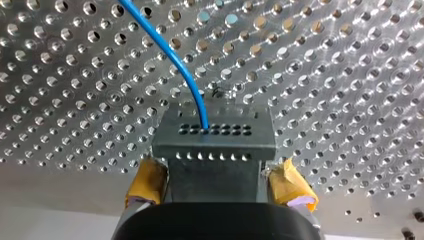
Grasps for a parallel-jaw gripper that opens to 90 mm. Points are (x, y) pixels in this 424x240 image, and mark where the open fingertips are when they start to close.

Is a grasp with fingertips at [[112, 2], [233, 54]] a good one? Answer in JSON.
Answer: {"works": true}

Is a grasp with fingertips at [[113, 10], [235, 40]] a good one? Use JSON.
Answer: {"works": true}

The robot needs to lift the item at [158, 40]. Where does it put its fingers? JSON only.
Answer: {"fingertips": [[153, 45], [201, 9]]}

